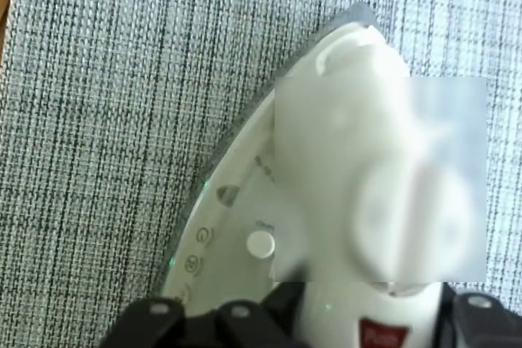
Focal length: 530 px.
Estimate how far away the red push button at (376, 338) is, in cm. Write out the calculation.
True size ≈ 1.1 cm
Endpoints: (359, 335), (402, 344)
Apparent size = √((402 - 359)² + (344 - 335)²) = 44 px
Distance = focal length × true size / apparent size = 530 × 1.1 / 44 = 13.2 cm
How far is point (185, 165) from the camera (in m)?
0.235
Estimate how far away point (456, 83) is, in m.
0.252
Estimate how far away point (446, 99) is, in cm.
25.2
